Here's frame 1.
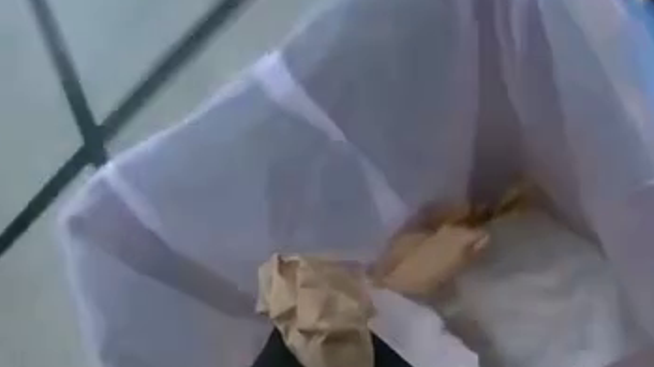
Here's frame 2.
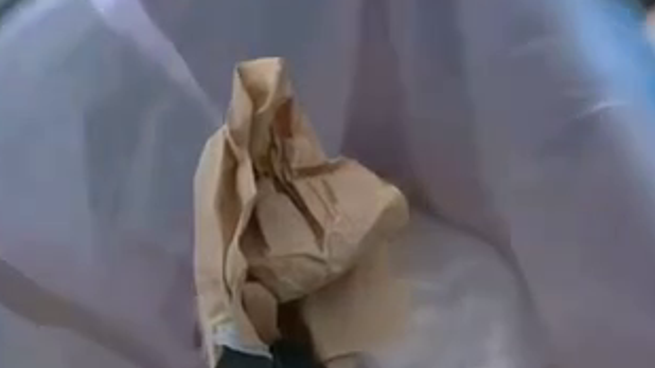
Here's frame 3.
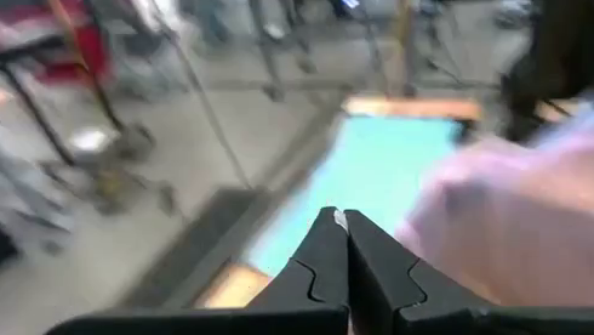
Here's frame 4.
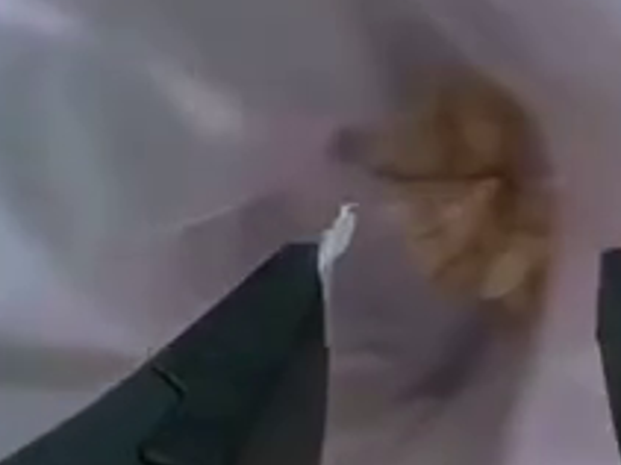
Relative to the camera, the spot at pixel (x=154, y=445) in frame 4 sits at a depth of 6.5 cm.
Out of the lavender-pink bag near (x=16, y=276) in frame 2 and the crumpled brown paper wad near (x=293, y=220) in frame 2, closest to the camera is the crumpled brown paper wad.
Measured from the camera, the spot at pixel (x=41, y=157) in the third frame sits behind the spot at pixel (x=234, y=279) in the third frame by 261.4 cm.
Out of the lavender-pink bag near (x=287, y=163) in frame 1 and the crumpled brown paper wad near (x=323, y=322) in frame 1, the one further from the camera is the lavender-pink bag.
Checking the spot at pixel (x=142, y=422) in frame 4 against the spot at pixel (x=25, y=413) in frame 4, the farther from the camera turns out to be the spot at pixel (x=25, y=413) in frame 4.
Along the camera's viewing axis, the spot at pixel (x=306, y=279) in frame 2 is 12.3 cm out.
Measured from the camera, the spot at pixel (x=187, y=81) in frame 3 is 433.1 cm away.
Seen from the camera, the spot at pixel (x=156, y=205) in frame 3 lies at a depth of 241.3 cm.
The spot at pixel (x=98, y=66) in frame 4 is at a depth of 20.9 cm.
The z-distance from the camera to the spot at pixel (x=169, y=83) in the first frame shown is 163.5 cm.
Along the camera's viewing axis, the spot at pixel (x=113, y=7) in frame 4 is 20.2 cm out.
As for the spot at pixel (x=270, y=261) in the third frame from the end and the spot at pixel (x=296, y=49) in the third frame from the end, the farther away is the spot at pixel (x=296, y=49) in the third frame from the end.
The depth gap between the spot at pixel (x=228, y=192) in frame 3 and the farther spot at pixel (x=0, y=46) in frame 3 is 121.7 cm.
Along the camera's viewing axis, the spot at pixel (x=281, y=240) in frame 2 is 12.3 cm out.
